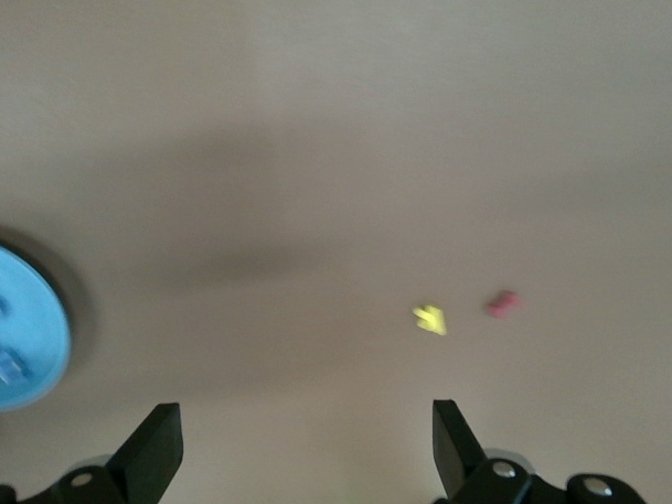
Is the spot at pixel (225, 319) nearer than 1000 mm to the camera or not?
Yep.
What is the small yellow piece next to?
A small pinkish-red piece
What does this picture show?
It shows a robot gripper's view of a pale surface with a few small, colourful objects and a round dish on it.
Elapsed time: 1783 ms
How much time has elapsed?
1783 ms
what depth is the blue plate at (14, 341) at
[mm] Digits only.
440
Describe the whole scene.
A plain, pale beige-grey surface is seen from above, with soft shadows across it. A round blue dish-like object is partly in view on the left, and a small yellow piece and a small pinkish-red piece lie on the right. Two black gripper fingers reach in from the bottom edge.
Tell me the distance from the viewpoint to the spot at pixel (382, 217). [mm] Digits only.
427
